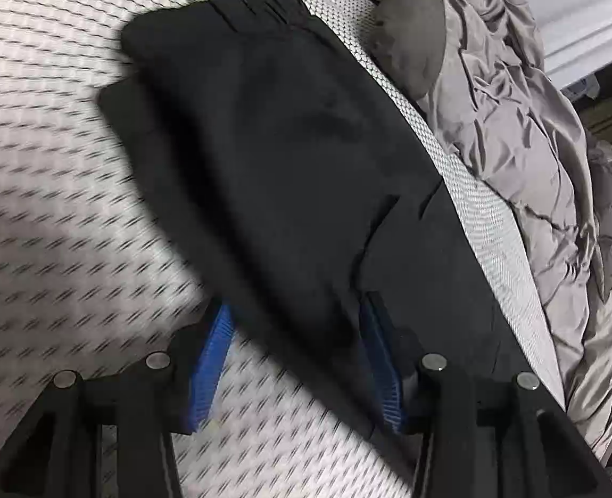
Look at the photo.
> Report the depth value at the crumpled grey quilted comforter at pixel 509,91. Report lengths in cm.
Its depth is about 49.5 centimetres.
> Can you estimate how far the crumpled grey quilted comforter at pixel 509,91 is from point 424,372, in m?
They're about 0.643 metres apart.
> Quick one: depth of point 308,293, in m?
Point 308,293 sits about 0.136 metres away.
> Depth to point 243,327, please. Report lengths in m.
Roughly 0.135 metres from the viewpoint.
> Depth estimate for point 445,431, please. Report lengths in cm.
It's roughly 5.6 centimetres from the lens.
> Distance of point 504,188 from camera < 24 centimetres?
No
